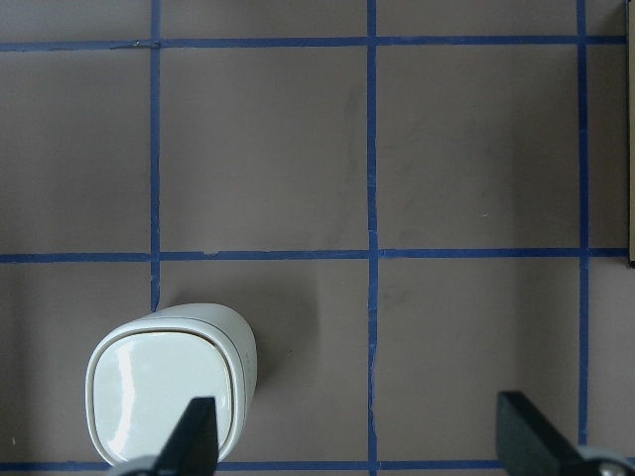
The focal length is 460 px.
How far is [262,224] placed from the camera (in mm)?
507

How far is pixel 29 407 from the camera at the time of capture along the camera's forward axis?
0.513m

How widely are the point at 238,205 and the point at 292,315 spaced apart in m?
0.136

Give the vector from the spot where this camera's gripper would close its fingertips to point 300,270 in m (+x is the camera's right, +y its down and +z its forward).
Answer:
(-0.037, -0.021, 0.349)

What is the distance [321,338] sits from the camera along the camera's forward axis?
510 millimetres

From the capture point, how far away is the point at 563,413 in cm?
51.0

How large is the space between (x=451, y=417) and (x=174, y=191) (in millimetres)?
397

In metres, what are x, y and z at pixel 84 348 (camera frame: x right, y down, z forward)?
(-0.267, 0.127, 0.511)

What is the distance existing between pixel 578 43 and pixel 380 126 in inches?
9.30

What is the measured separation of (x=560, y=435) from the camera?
0.117 m

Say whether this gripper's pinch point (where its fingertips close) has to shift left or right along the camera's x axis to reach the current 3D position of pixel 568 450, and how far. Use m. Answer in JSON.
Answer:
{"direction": "right", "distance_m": 0.048}

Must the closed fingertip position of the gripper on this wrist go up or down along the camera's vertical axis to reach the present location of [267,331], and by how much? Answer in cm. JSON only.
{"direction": "down", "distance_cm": 4.8}

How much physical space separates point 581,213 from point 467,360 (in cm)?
20.5

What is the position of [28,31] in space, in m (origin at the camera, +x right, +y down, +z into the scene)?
(-0.325, -0.224, 0.501)

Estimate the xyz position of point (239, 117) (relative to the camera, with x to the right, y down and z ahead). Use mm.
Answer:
(-92, -129, 503)

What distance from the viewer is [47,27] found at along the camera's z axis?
1.642 ft

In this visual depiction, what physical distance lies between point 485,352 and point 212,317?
0.983 ft

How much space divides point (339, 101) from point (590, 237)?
31.5 cm

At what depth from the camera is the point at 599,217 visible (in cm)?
50.5

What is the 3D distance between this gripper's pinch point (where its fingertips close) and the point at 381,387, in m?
0.372

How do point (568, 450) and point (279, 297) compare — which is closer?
point (568, 450)

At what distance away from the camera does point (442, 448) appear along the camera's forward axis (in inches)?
20.12

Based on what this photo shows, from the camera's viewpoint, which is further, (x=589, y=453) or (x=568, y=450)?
(x=589, y=453)

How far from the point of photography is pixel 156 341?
0.373 meters

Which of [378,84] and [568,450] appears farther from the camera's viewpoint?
[378,84]
